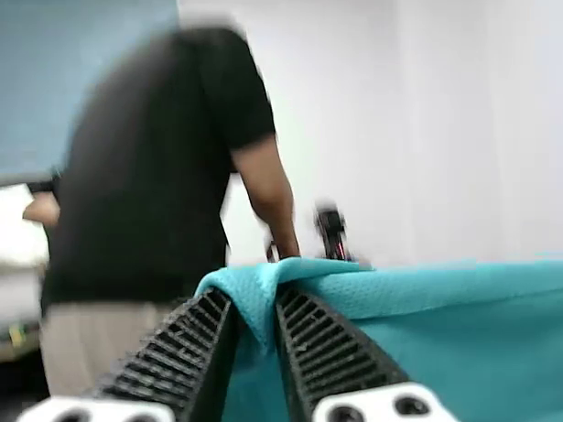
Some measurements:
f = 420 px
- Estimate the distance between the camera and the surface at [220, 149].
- 0.68 metres.
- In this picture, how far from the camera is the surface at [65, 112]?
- 2.57 metres.
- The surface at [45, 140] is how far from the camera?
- 2.61 metres.
